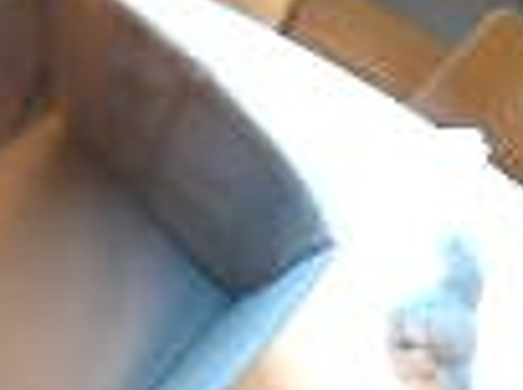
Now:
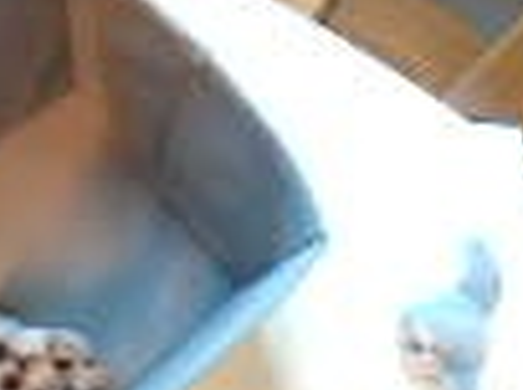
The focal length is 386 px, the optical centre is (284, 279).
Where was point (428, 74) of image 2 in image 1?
[390, 82]
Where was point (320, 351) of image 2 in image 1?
[316, 356]
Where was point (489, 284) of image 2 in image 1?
[470, 280]
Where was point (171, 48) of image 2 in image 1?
[167, 64]
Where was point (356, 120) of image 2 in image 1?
[332, 130]
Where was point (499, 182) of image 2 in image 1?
[469, 182]
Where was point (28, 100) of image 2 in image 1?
[12, 120]
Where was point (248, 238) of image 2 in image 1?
[247, 249]
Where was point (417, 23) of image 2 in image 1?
[376, 32]
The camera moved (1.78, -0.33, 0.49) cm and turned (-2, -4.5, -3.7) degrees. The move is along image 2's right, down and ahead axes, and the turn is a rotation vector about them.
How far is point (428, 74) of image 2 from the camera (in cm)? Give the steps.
Same point in image 1: (390, 82)
Lens distortion: too large to triangulate
Estimated depth ≈ 150.5 cm
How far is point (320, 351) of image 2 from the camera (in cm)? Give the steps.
Same point in image 1: (316, 356)
Lens distortion: small
With the camera's turn undone = (316, 356) rotated by (2, 4.5, 3.7) degrees = (342, 346)
Parallax in x = 342 - 320 = 22 px
Pixels from centre = 342 - 284 = 58 px
Depth = (focal length × move right - pixels from centre × move ahead) / parallax = (386 × 1.78 - 58 × 0.49) / 22 = (687.08 - 28.42) / 22 = 658.66 / 22 = 29.9 cm
